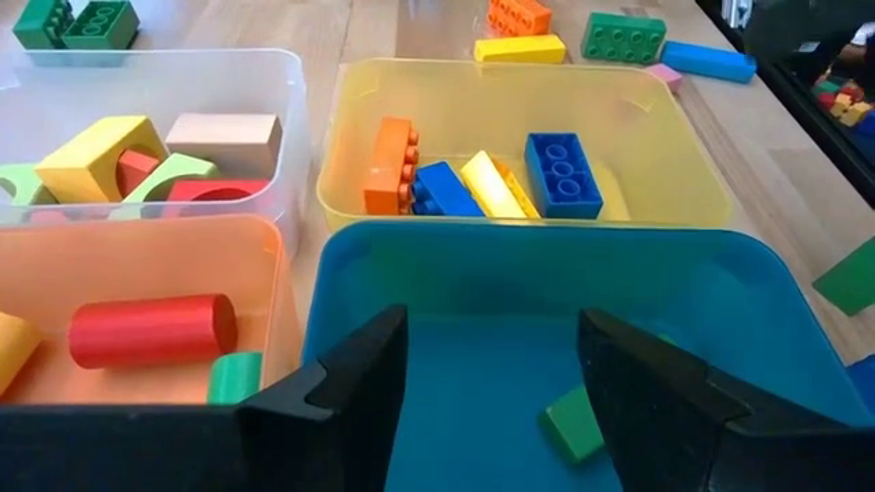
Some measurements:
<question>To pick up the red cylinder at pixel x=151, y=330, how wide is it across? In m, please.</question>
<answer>0.029 metres.</answer>
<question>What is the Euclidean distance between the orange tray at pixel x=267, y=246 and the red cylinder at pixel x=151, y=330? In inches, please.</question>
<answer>2.5 inches.</answer>
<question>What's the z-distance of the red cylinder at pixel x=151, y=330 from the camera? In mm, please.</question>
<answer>191 millimetres.</answer>
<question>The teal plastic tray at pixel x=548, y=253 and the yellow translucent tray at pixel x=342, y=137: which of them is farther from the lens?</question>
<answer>The yellow translucent tray.</answer>
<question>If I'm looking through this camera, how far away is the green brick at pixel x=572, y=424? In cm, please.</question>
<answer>18.9 centimetres.</answer>
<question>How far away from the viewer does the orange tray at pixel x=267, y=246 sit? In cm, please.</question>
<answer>18.9 centimetres.</answer>
